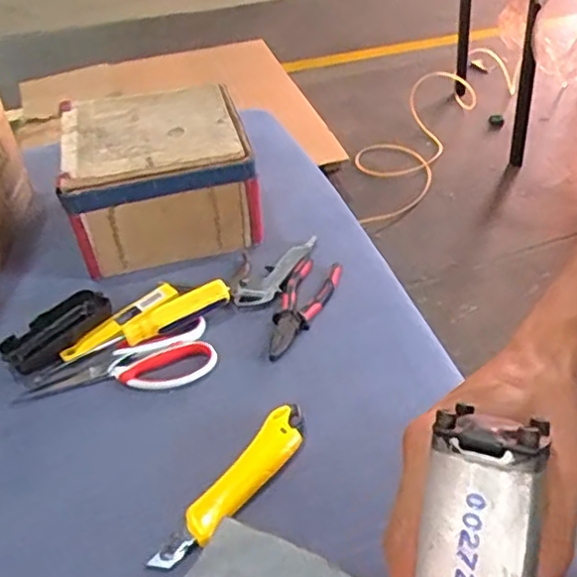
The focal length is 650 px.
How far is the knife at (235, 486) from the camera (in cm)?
53.7
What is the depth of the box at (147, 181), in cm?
81.4
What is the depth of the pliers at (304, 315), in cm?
70.6
